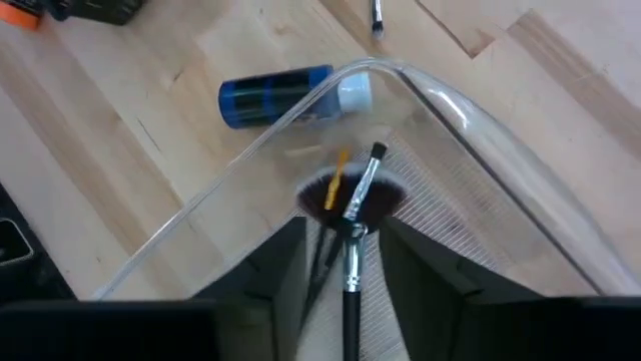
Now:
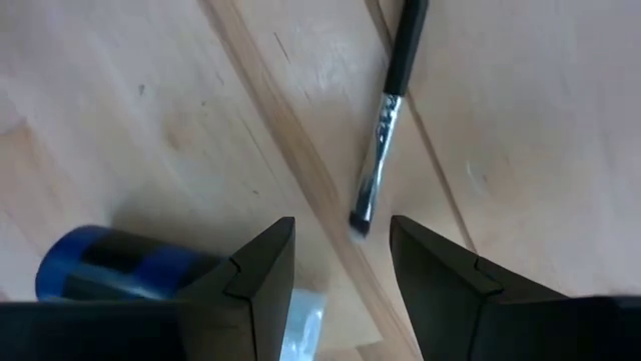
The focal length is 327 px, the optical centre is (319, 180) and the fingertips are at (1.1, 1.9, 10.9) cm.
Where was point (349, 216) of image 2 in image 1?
[371, 27]
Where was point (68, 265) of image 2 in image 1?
[231, 93]
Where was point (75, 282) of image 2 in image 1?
[238, 98]
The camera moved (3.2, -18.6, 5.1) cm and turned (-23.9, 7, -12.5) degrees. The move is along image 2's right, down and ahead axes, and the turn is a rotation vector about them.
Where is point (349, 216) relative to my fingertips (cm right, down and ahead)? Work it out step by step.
Match in image 1: (371, 27)
Lens distortion: small
Without the rotation = (371, 27) rotated by (23.9, -7, 12.5) degrees = (402, -169)
Shift in y = -169 - 216 = -385 px
Pixels from centre = -169 - 180 = -349 px
Depth = (focal length * move down - pixels from centre * move ahead) / shift = (327 * (-18.6) - (-349) * 5.1) / (-385) = (-6082.2 - (-1779.9)) / (-385) = -4302.3 / (-385) = 11.2 cm
Right of the camera = (x - centre x) * depth / focal length = (349 - 319) * 11.2 / 327 = 1.0 cm
Down from the camera = (y - centre y) * depth / focal length = (216 - 180) * 11.2 / 327 = 1.2 cm
Offset = (right, down, depth) - fingertips = (1.0, 1.2, 11.2) - (1.1, 1.9, 10.9) = (-0.1, -0.7, 0.3) cm
Between the fingers? yes
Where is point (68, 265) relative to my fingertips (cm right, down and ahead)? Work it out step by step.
Match in image 1: (231, 93)
Lens distortion: small
Without the rotation = (231, 93) rotated by (23.9, -7, 12.5) degrees = (202, -121)
Shift in y = -121 - 265 = -386 px
Pixels from centre = -121 - 180 = -301 px
Depth = (focal length * move down - pixels from centre * move ahead) / shift = (327 * (-18.6) - (-301) * 5.1) / (-386) = (-6082.2 - (-1535.1)) / (-386) = -4547.1 / (-386) = 11.8 cm
Right of the camera = (x - centre x) * depth / focal length = (68 - 319) * 11.8 / 327 = -9.1 cm
Down from the camera = (y - centre y) * depth / focal length = (265 - 180) * 11.8 / 327 = 3.1 cm
Offset = (right, down, depth) - fingertips = (-9.1, 3.1, 11.8) - (1.1, 1.9, 10.9) = (-10.2, 1.2, 0.9) cm
Between the fingers? no
